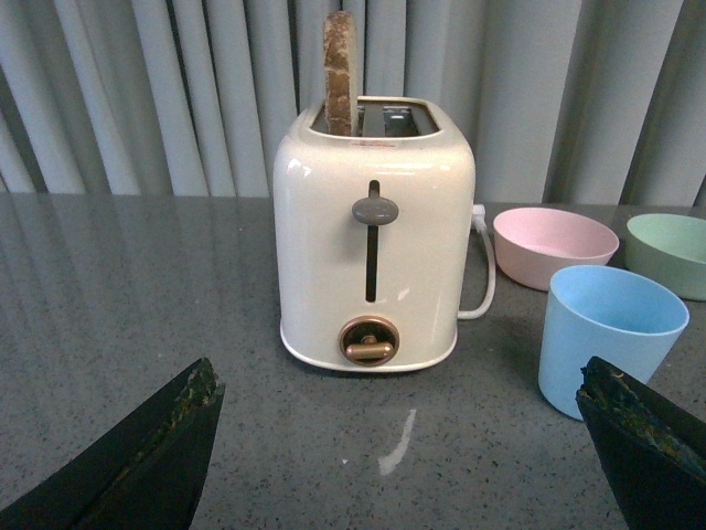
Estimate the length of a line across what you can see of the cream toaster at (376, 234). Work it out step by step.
True span ≈ 12.1 cm
Edges: (276, 234), (468, 234)
Apparent span = 468 - 276 = 192 px
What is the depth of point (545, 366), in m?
0.292
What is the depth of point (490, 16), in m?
0.543
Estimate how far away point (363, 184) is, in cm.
24.5
